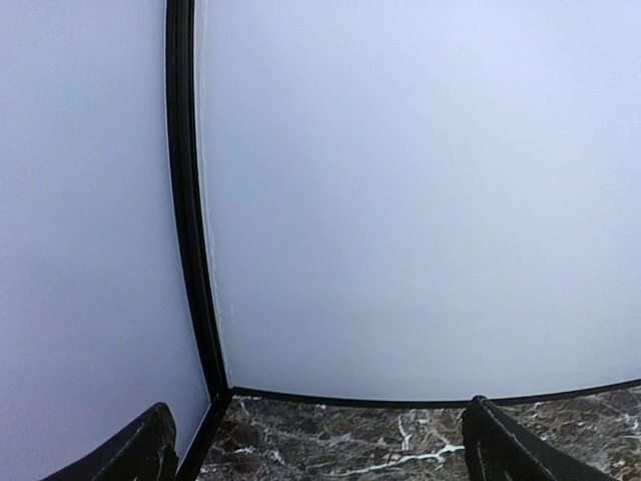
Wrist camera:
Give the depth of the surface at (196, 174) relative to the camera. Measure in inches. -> 18.1 in
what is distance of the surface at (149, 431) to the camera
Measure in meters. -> 0.076 m
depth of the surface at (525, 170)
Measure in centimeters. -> 40.2 cm
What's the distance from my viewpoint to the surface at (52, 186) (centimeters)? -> 23.3 cm
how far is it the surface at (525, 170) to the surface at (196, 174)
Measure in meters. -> 0.457 m
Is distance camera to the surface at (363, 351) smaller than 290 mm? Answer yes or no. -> no
